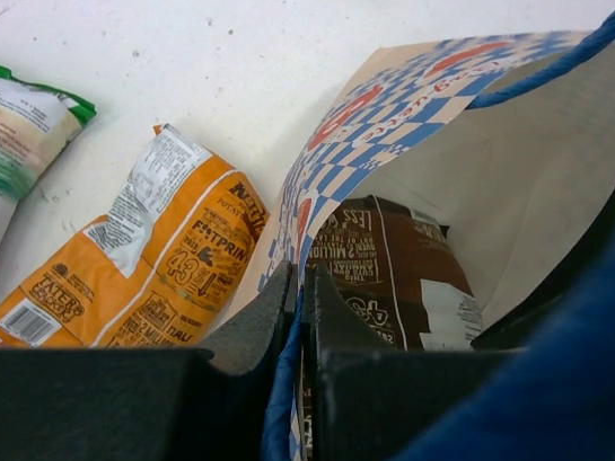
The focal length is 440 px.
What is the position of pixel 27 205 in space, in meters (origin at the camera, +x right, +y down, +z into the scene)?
(-0.295, -0.026, 0.472)

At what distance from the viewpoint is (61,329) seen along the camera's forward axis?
0.407m

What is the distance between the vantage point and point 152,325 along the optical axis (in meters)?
0.396

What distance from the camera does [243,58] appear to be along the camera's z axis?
1.607ft

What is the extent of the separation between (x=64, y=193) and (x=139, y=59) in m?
0.169

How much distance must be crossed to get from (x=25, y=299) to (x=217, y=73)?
0.293 metres

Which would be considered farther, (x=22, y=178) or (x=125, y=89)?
(x=125, y=89)

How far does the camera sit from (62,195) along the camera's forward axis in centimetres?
47.2

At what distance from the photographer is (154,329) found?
0.397 meters

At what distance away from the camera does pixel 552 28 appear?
0.482m

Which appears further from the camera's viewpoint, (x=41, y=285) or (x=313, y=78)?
(x=313, y=78)

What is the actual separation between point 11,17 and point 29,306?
345 millimetres

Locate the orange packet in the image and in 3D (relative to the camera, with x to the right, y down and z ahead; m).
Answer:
(138, 260), at (-0.156, 0.028, 0.414)

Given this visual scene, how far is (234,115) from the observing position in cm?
47.9

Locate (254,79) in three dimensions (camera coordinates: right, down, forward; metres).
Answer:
(-0.058, -0.168, 0.485)

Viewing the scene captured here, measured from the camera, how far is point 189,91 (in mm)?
486

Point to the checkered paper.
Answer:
(352, 114)

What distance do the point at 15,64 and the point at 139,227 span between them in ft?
0.865
